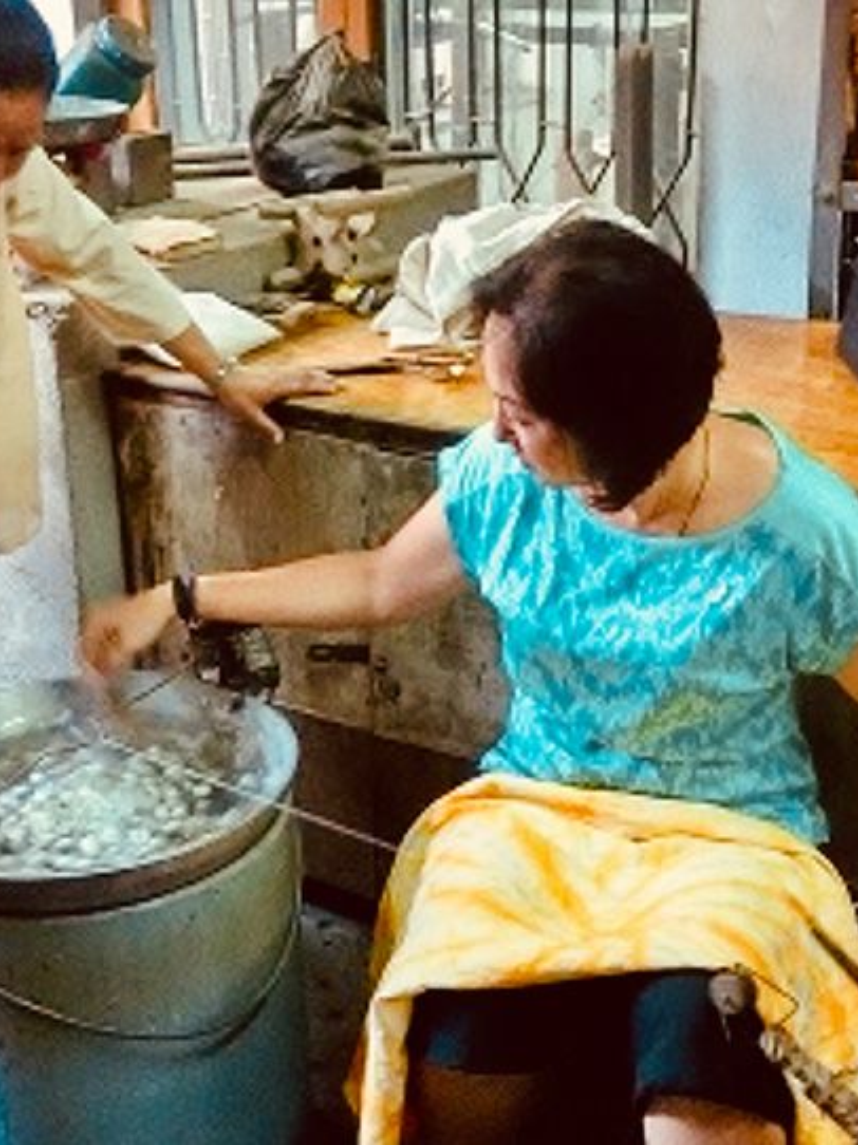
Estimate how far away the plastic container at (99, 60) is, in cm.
365.0
